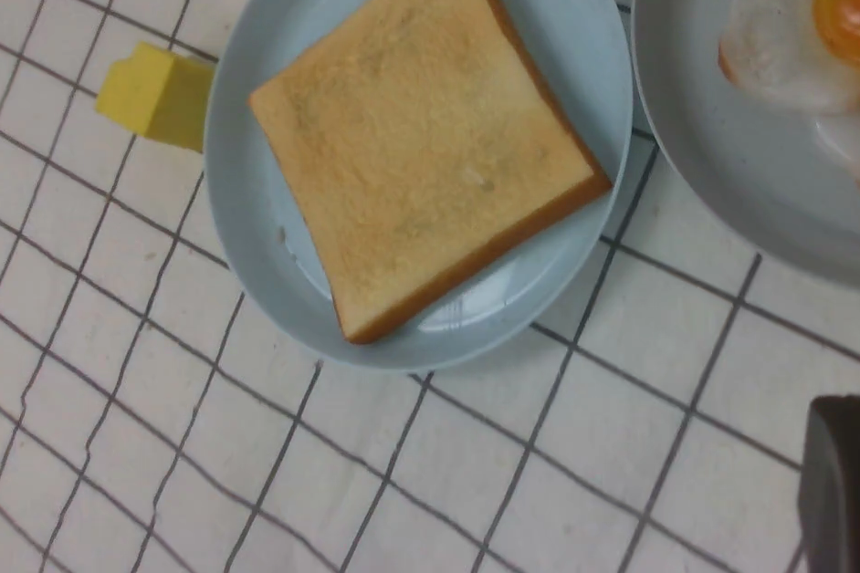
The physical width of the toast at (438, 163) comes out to 11.1 centimetres.
